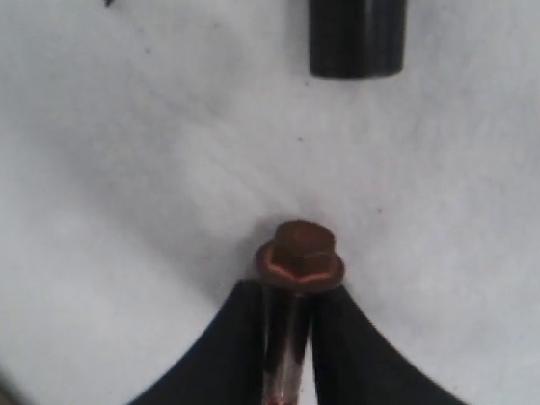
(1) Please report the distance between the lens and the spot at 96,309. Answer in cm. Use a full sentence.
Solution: The spot at 96,309 appears at a camera distance of 13.5 cm.
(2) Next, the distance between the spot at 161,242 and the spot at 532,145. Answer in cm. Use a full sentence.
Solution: The distance from the spot at 161,242 to the spot at 532,145 is 9.0 cm.
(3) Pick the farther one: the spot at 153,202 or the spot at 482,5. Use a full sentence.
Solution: Between the spot at 153,202 and the spot at 482,5, the more distant from the lens is the spot at 153,202.
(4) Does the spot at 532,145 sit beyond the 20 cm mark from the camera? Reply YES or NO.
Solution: NO.
